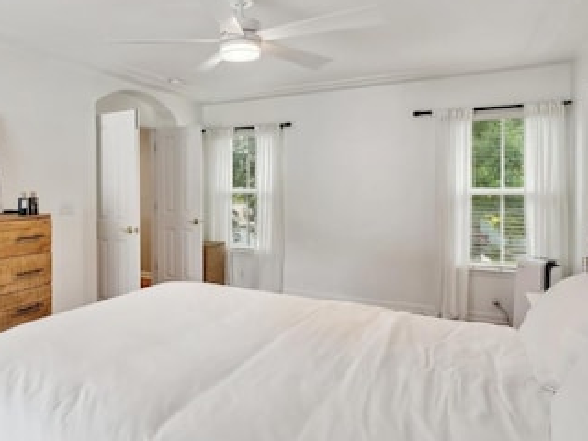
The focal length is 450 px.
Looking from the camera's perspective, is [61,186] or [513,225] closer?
[61,186]

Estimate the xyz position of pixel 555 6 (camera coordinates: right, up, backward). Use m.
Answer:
(1.53, 1.34, -3.15)

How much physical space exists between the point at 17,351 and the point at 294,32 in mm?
2006

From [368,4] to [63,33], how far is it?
2.08 meters

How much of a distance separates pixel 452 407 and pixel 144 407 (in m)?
0.81

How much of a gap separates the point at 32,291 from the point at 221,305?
1.54m

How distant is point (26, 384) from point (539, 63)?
4791mm

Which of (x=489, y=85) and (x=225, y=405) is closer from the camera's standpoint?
(x=225, y=405)

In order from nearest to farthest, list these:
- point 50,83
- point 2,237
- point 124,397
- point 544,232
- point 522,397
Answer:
point 124,397 → point 522,397 → point 2,237 → point 50,83 → point 544,232

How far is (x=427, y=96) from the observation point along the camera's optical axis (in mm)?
4866

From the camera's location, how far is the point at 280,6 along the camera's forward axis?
2.69m

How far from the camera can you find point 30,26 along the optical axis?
270 centimetres

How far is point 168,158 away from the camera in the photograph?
201 inches

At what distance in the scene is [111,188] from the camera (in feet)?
13.7

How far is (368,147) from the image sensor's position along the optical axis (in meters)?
5.05

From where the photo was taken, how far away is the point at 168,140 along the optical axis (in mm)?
5064

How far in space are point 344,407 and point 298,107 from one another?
14.2ft

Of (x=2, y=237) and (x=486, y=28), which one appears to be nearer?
(x=2, y=237)

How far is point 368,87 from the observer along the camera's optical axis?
5005 mm

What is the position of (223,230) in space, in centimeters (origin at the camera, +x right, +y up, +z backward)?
(-94, -12, -557)

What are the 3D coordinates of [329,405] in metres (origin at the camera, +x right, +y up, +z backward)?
(0.07, -0.49, -1.31)

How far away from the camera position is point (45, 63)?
330cm

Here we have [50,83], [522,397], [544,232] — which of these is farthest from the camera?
[544,232]
